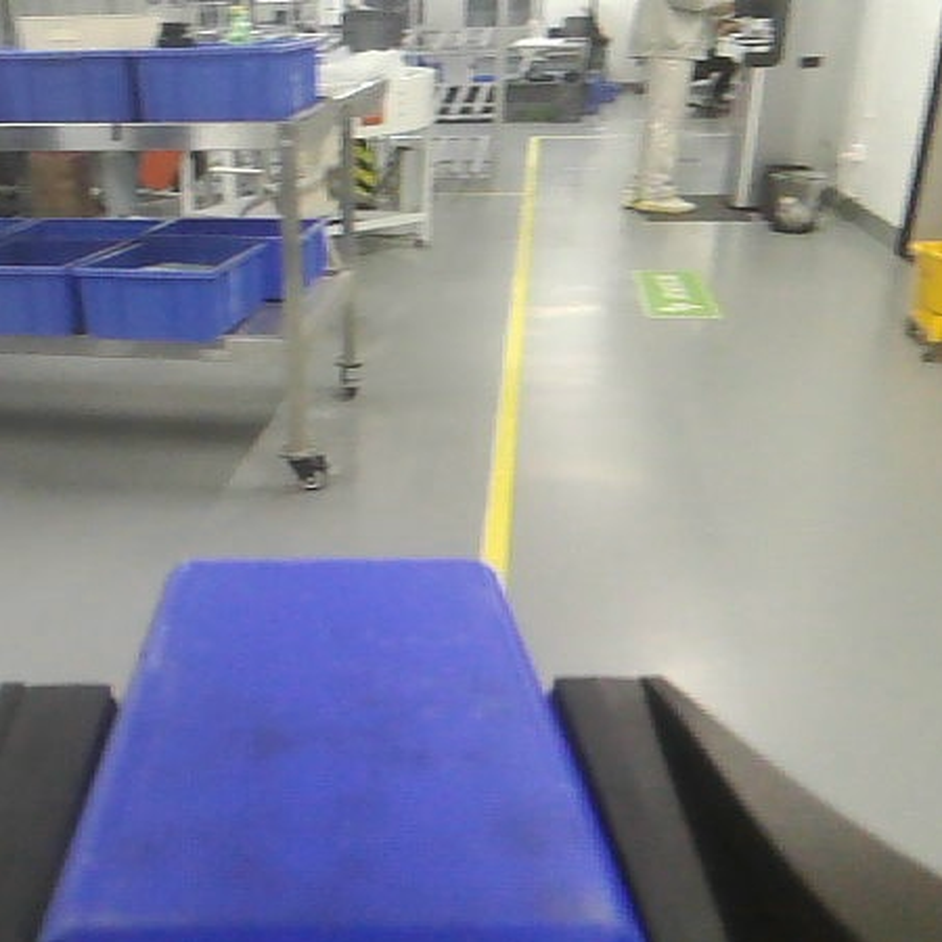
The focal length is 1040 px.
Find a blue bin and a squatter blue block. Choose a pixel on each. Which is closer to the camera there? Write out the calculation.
Blue bin: pixel (162, 287), depth: about 230.1 cm
Squatter blue block: pixel (340, 811), depth: about 8.4 cm
Depths: 8.4 < 230.1
Answer: squatter blue block
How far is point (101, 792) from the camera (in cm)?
8.7
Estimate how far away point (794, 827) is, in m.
0.081
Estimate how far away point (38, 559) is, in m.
2.210
